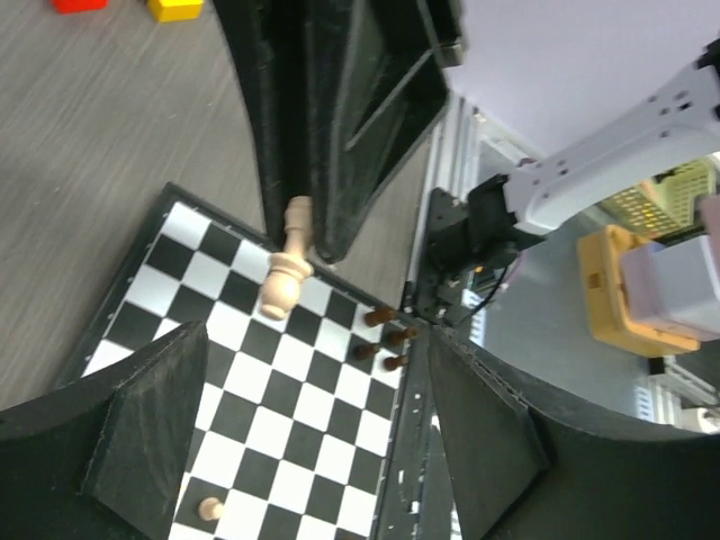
Operator: If someone wrongly assumed the toppled pawn at x=209, y=506 and the dozen pale beige wooden chessmen at x=293, y=269 were equally far from the camera, would they underestimate or overestimate how big the dozen pale beige wooden chessmen at x=293, y=269 is compared with the toppled pawn at x=209, y=506?
1) overestimate 2) underestimate
Robot: 1
Operator: Sorting items by how far they are from the camera, farthest first, does the dozen pale beige wooden chessmen at x=293, y=269 come after the toppled pawn at x=209, y=506?
1) no 2) yes
Robot: 2
Operator: If a perception system reported the toppled pawn at x=209, y=506's side relative to the gripper in the camera view without error, which side would it report, left or right?
1) right 2) left
Robot: 2
Operator: Which direction in the picture, left or right, would the toppled pawn at x=209, y=506 travel if it were pushed directly away from the gripper?
1) right 2) left
Robot: 2
